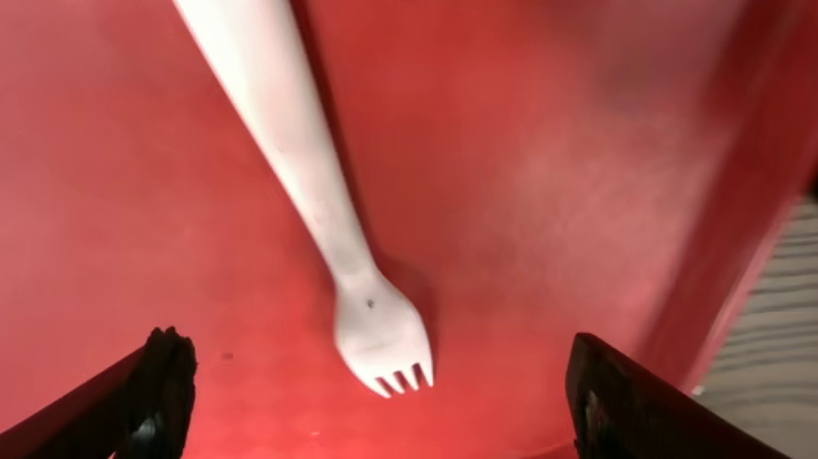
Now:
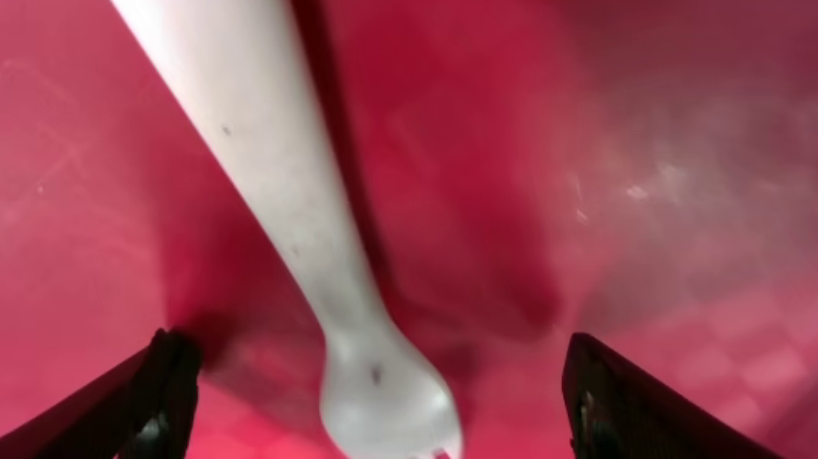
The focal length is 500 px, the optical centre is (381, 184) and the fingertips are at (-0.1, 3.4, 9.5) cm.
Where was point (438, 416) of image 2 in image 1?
[414, 338]
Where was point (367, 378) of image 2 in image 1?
[366, 307]
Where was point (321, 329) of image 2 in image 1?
[331, 273]
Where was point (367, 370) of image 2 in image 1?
[365, 302]
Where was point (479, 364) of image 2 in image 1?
[439, 301]
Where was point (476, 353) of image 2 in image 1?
[436, 293]
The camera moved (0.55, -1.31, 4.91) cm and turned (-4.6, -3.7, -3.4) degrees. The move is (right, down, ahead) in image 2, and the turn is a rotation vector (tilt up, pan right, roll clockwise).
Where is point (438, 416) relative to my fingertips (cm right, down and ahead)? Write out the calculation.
In image 1: (414, 338)
Lens distortion: small
Corrected for the turn = (414, 338) rotated by (4.6, 3.7, 3.4) degrees = (438, 298)
Disparity in y = 298 - 416 = -118 px
Pixels from centre = 298 - 184 = 114 px
Depth = (focal length * move down - pixels from centre * move ahead) / disparity = (500 * (-1.31) - 114 * 4.91) / (-118) = (-655 - 559.74) / (-118) = -1214.74 / (-118) = 10.3 cm
Right of the camera = (x - centre x) * depth / focal length = (438 - 381) * 10.3 / 500 = 1.2 cm
Down from the camera = (y - centre y) * depth / focal length = (416 - 184) * 10.3 / 500 = 4.8 cm
Offset = (right, down, depth) - fingertips = (1.2, 4.8, 10.3) - (-0.1, 3.4, 9.5) = (1.3, 1.4, 0.8) cm
Is that point where the fingertips would close? maybe
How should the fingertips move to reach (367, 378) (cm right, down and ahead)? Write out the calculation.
In image 1: (366, 307)
Lens distortion: small
Corrected for the turn = (366, 307) rotated by (4.6, 3.7, 3.4) degrees = (392, 265)
Disparity in y = 265 - 378 = -113 px
Pixels from centre = 265 - 184 = 81 px
Depth = (focal length * move down - pixels from centre * move ahead) / disparity = (500 * (-1.31) - 81 * 4.91) / (-113) = (-655 - 397.71) / (-113) = -1052.71 / (-113) = 9.3 cm
Right of the camera = (x - centre x) * depth / focal length = (367 - 381) * 9.3 / 500 = -0.3 cm
Down from the camera = (y - centre y) * depth / focal length = (378 - 184) * 9.3 / 500 = 3.6 cm
Offset = (right, down, depth) - fingertips = (-0.3, 3.6, 9.3) - (-0.1, 3.4, 9.5) = (-0.2, 0.2, -0.2) cm
Is that point where the fingertips would close? yes
